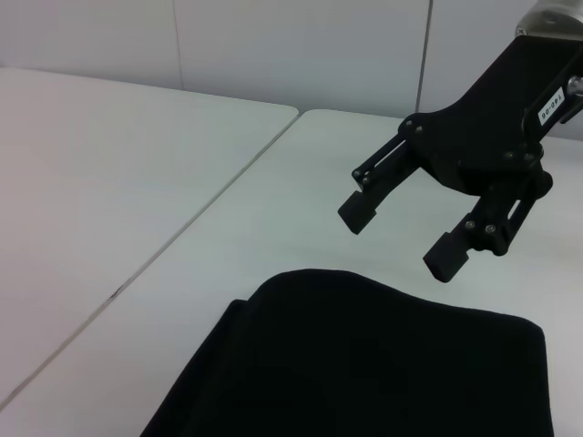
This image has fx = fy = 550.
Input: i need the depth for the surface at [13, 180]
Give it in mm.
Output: 634 mm
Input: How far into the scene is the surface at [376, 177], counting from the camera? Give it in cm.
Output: 35.7 cm
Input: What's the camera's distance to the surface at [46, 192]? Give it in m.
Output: 0.612 m
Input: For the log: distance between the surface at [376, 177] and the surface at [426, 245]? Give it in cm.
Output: 19.2 cm
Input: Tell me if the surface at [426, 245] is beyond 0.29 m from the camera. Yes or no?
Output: yes
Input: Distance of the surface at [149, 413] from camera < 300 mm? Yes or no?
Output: no
